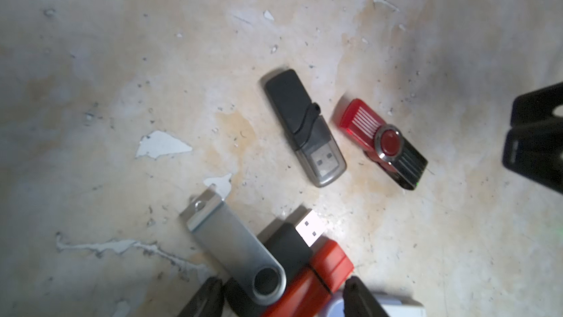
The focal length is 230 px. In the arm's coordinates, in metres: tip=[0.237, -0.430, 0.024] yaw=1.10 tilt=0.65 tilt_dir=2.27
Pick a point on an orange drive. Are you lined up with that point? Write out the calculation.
Orange drive: pixel (300, 302)
Spot straight below the gripper: (288, 285)
Offset right in the image: about 0.005 m
Offset up in the image: about -0.007 m
Image right, in the arm's axes = (cos(yaw), sin(yaw)) = (cos(1.10), sin(1.10)) = (0.454, 0.891)
Image up, in the arm's axes = (-sin(yaw), cos(yaw)) = (-0.891, 0.454)
Move = offset right * image right + offset up * image up = 0.005 * (0.454, 0.891) + (-0.007) * (-0.891, 0.454) = (0.009, 0.001) m
Goal = tip + move = (0.237, -0.430) + (0.009, 0.001) = (0.246, -0.429) m
Distance to move = sqrt(0.009^2 + 0.001^2) = 0.009 m
Lined up (within 0.02 m)? 0.009 < 0.02, so yes
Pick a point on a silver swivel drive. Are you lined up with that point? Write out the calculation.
Silver swivel drive: pixel (232, 243)
Spot straight below the gripper: (288, 285)
Offset right in the image: about -0.023 m
Offset up in the image: about 0.017 m
Image right, in the arm's axes = (cos(yaw), sin(yaw)) = (cos(1.10), sin(1.10)) = (0.454, 0.891)
Image up, in the arm's axes = (-sin(yaw), cos(yaw)) = (-0.891, 0.454)
Move = offset right * image right + offset up * image up = -0.023 * (0.454, 0.891) + 0.017 * (-0.891, 0.454) = (-0.026, -0.013) m
Goal = tip + move = (0.237, -0.430) + (-0.026, -0.013) = (0.211, -0.443) m
Distance to move = sqrt((-0.026)^2 + (-0.013)^2) = 0.029 m
Lined up (within 0.02 m)? 0.029 >= 0.02, so no
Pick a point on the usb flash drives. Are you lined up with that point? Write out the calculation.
Usb flash drives: pixel (303, 124)
Spot straight below the gripper: (288, 285)
Offset right in the image: about 0.008 m
Offset up in the image: about 0.067 m
Image right, in the arm's axes = (cos(yaw), sin(yaw)) = (cos(1.10), sin(1.10)) = (0.454, 0.891)
Image up, in the arm's axes = (-sin(yaw), cos(yaw)) = (-0.891, 0.454)
Move = offset right * image right + offset up * image up = 0.008 * (0.454, 0.891) + 0.067 * (-0.891, 0.454) = (-0.056, 0.038) m
Goal = tip + move = (0.237, -0.430) + (-0.056, 0.038) = (0.181, -0.392) m
Distance to move = sqrt((-0.056)^2 + 0.038^2) = 0.068 m
Lined up (within 0.02 m)? 0.068 >= 0.02, so no
